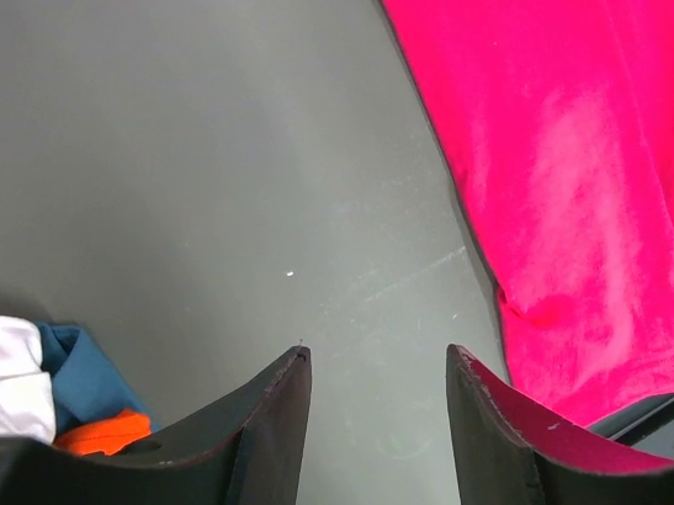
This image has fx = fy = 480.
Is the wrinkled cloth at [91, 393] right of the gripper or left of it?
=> Left
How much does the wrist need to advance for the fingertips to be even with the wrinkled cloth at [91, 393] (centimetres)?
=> About 5.2 centimetres
